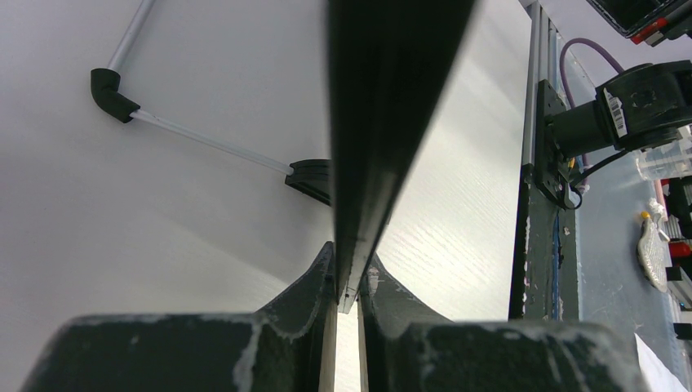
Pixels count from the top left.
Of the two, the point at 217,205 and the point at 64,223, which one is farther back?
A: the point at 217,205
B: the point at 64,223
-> A
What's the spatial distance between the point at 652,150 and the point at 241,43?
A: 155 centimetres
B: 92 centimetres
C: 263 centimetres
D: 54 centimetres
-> B
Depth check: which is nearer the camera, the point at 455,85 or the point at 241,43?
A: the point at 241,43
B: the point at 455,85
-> A
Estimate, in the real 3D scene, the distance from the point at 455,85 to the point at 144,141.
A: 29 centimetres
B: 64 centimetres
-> A
